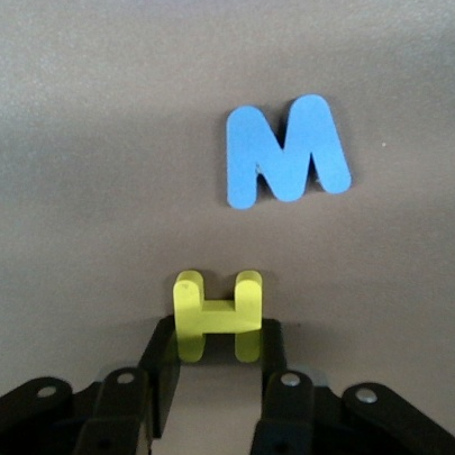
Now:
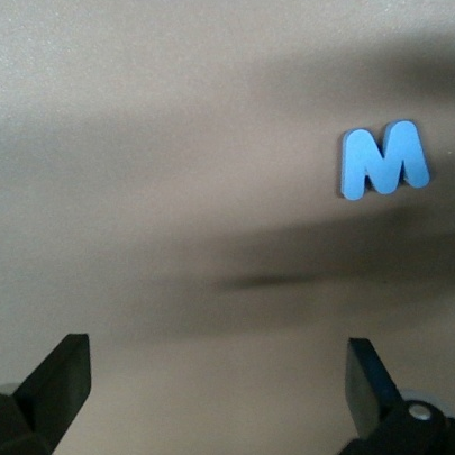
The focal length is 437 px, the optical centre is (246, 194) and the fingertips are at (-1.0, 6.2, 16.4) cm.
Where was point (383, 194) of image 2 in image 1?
[285, 201]
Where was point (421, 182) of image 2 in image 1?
[340, 185]
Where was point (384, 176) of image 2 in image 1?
[285, 176]
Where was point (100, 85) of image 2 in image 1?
out of view
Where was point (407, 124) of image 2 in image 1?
[314, 99]
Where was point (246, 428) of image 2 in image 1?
out of view
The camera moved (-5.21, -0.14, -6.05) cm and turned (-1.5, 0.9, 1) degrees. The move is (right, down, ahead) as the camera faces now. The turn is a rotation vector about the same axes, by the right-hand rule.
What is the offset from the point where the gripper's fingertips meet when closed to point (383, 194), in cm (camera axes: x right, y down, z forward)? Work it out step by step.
Same point in image 1: (285, 201)
Lens distortion: small
Corrected for the turn = (285, 201) rotated by (1.5, -0.9, -1) degrees = (278, 189)
Parallax in x = 278 - 383 = -105 px
Pixels from centre = 278 - 246 = 32 px
Depth = (focal length * move right - pixels from centre * move ahead) / parallax = (437 * (-5.21) - 32 * (-6.05)) / (-105) = (-2276.77 - (-193.6)) / (-105) = -2083.17 / (-105) = 19.8 cm
Right of the camera = (x - centre x) * depth / focal length = (383 - 246) * 19.8 / 437 = 6.2 cm
Down from the camera = (y - centre y) * depth / focal length = (194 - 194) * 19.8 / 437 = 0.0 cm
Offset = (right, down, depth) - fingertips = (6.2, 0.0, 19.8) - (-1.0, 6.2, 16.4) = (7.2, -6.2, 3.4) cm
Between the fingers? no
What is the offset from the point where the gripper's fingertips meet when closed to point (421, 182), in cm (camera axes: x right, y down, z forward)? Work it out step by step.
Same point in image 1: (340, 185)
Lens distortion: small
Corrected for the turn = (340, 185) rotated by (1.5, -0.9, -1) degrees = (333, 172)
Parallax in x = 333 - 421 = -88 px
Pixels from centre = 333 - 246 = 87 px
Depth = (focal length * move right - pixels from centre * move ahead) / parallax = (437 * (-5.21) - 87 * (-6.05)) / (-88) = (-2276.77 - (-526.35)) / (-88) = -1750.42 / (-88) = 19.9 cm
Right of the camera = (x - centre x) * depth / focal length = (421 - 246) * 19.9 / 437 = 8.0 cm
Down from the camera = (y - centre y) * depth / focal length = (182 - 194) * 19.9 / 437 = -0.5 cm
Offset = (right, down, depth) - fingertips = (8.0, -0.5, 19.9) - (-1.0, 6.2, 16.4) = (9.0, -6.7, 3.5) cm
Between the fingers? no
